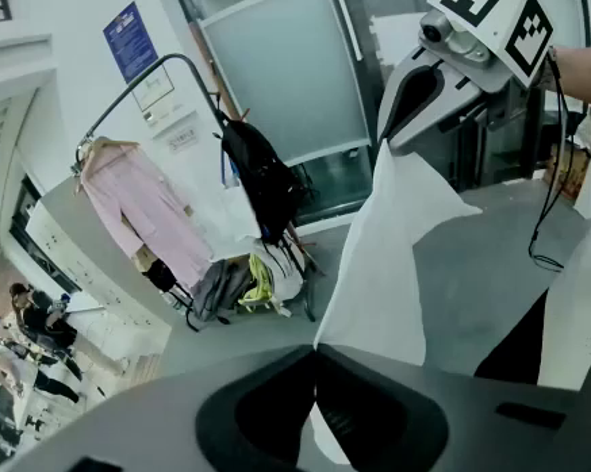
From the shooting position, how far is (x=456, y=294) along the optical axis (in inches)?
37.00

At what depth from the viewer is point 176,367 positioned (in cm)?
134.1

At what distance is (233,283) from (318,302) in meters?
0.57

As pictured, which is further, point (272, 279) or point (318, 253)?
point (318, 253)

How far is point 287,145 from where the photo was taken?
1.57 m

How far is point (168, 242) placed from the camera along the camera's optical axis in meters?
1.17

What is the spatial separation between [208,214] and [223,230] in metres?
0.19

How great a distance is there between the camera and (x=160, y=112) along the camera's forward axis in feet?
3.58

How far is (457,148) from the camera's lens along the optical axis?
139.5 cm

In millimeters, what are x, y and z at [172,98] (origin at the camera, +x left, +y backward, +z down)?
(760, -1037, -842)

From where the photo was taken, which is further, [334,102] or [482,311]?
[334,102]

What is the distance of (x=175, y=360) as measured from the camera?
139.3 centimetres

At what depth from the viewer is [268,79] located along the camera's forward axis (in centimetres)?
125.9

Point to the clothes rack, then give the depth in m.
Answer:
[196,75], 0.657 m

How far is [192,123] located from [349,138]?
1.13 metres

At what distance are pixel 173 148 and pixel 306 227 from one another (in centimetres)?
127.9

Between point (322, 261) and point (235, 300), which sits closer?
point (235, 300)

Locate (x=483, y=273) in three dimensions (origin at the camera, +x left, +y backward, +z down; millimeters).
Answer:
(-1133, -935, 220)
